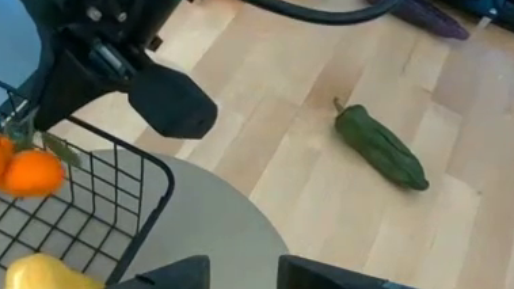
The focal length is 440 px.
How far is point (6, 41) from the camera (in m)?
1.595
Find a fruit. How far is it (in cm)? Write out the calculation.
Position in the image: (34, 170)
Endpoints: (31, 149), (31, 196)
Size in pixels = 196 - 149 = 47 px
Actual size: about 3.3 cm
Distance from the camera = focal length * actual size / size in pixels = 440 * 3.3 / 47 = 30.9 cm
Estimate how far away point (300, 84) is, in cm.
56.5
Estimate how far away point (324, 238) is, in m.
0.472
